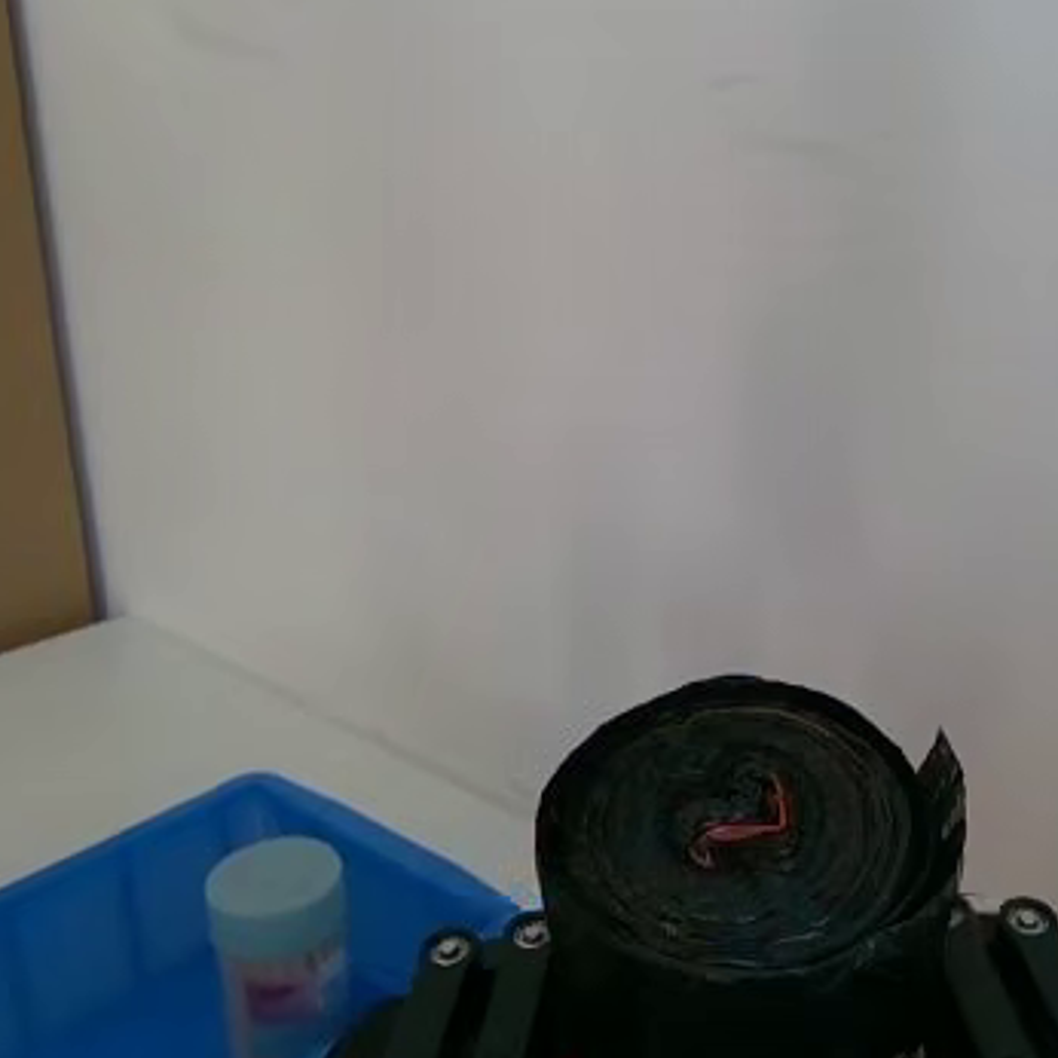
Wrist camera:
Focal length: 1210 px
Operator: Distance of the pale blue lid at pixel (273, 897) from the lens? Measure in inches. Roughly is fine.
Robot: The pale blue lid at pixel (273, 897) sits about 17 in away.
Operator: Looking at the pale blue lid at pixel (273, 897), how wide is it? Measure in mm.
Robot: Roughly 47 mm.
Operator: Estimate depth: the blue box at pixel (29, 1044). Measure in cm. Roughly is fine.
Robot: It's 47 cm away.
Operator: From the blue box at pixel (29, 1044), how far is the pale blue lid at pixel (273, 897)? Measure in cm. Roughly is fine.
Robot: It comes to 13 cm.
